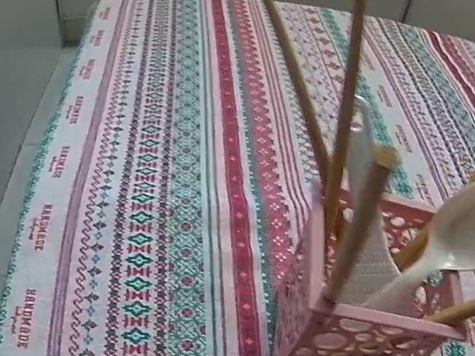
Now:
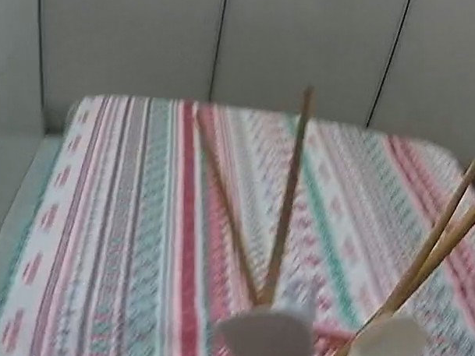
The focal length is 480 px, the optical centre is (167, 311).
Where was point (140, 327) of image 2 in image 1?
[183, 216]
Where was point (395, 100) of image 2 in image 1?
[429, 1]
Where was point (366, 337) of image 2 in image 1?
[450, 214]
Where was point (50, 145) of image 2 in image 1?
[70, 55]
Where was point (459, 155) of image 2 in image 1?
out of view
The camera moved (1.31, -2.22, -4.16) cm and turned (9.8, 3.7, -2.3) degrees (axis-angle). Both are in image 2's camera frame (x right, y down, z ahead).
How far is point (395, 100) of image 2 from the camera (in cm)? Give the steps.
In image 1: (429, 1)
Lens distortion: too large to triangulate
Depth ~ 100.8 cm
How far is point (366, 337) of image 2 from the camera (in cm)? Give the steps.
In image 1: (450, 214)
Lens distortion: too large to triangulate
Depth ~ 24.6 cm
